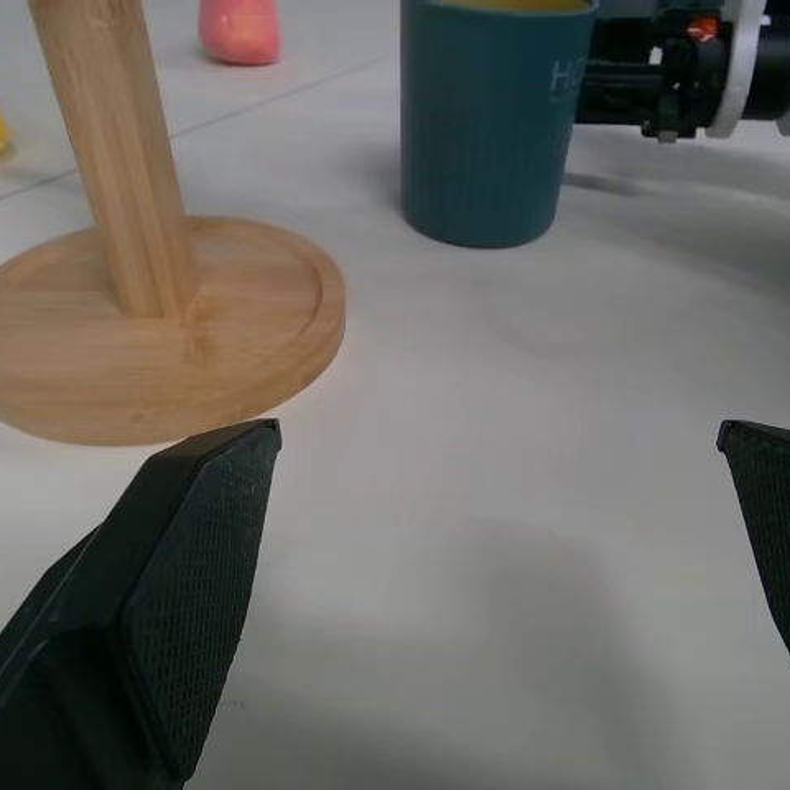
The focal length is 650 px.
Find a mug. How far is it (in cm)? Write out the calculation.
Location: (492, 116)
Opposite edges: (400, 124), (573, 124)
Apparent span = 573 - 400 = 173 px
Physical span: about 7.3 cm
Distance from the camera = focal length * physical span / apparent span = 650 * 7.3 / 173 = 27.4 cm
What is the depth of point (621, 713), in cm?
13.6
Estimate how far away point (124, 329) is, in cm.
21.7
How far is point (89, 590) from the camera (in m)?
0.061
